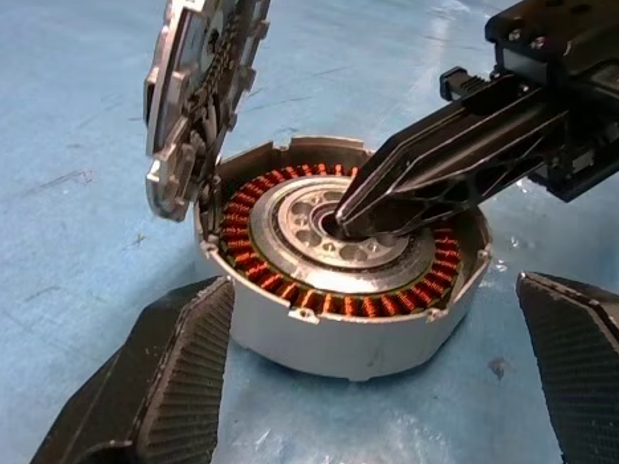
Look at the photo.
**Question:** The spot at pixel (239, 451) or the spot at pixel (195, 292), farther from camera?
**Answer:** The spot at pixel (239, 451).

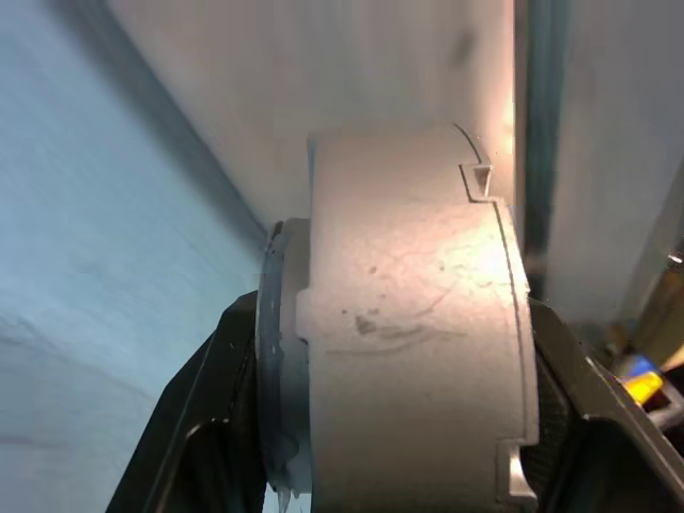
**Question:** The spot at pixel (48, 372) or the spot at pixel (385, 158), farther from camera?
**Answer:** The spot at pixel (48, 372).

